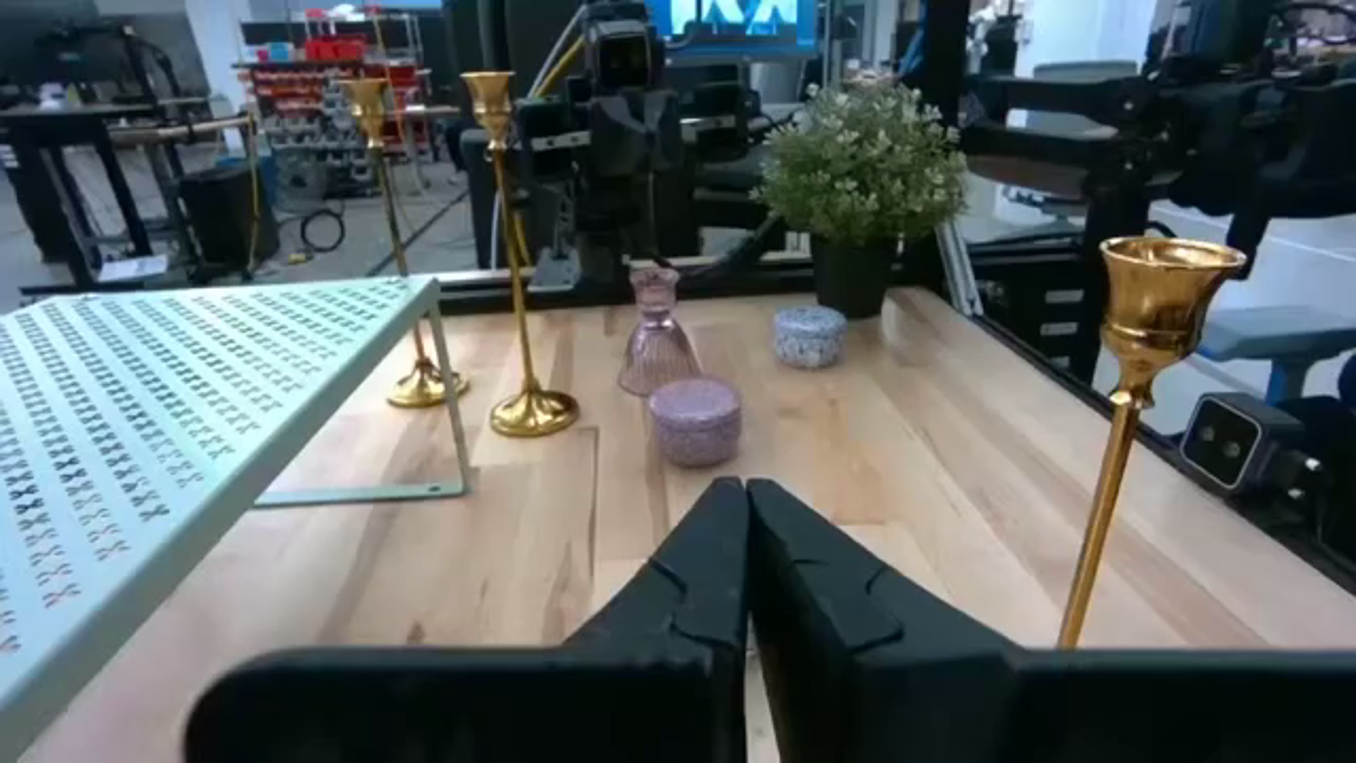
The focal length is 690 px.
Turned upside down by a half turn, would the image show the tall gold candlestick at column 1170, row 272 in its left half? -> yes
Would lifting the tall gold candlestick straight up in the picture leave it on the left side of the image? -> no
To touch the blue patterned lid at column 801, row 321, would the camera have to travel farther than the tall gold candlestick is from it? -> yes
